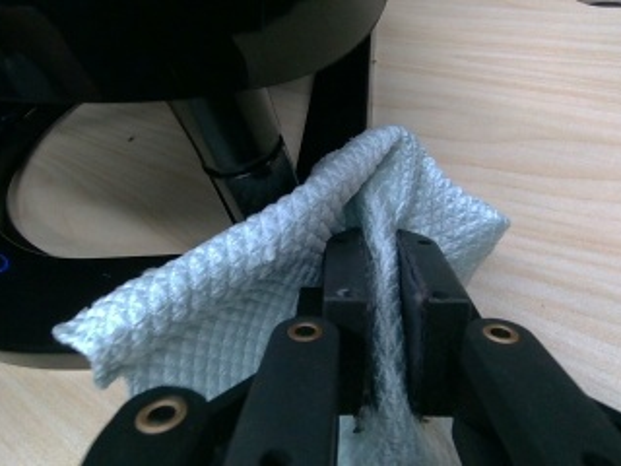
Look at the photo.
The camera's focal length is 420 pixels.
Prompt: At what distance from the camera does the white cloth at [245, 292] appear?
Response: 4 in.

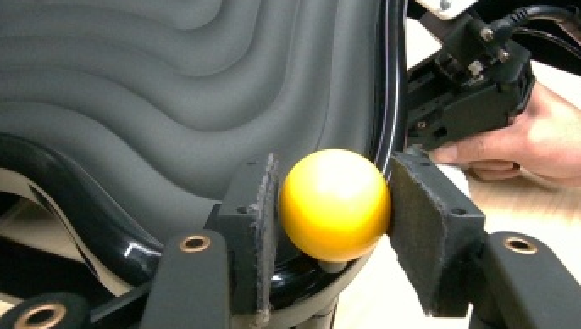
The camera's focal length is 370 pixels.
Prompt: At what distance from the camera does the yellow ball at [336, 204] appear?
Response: 4 in.

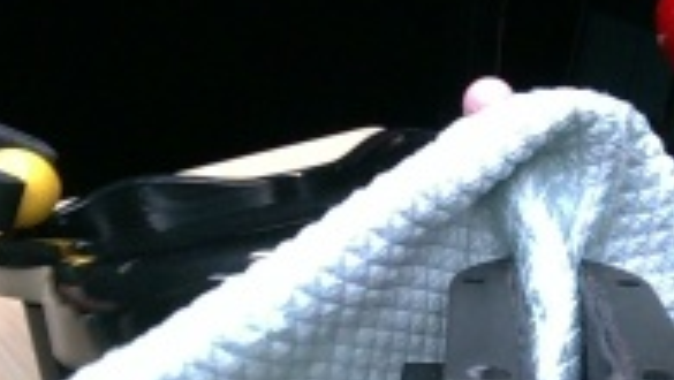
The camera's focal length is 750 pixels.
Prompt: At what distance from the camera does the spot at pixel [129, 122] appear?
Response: 45 in.

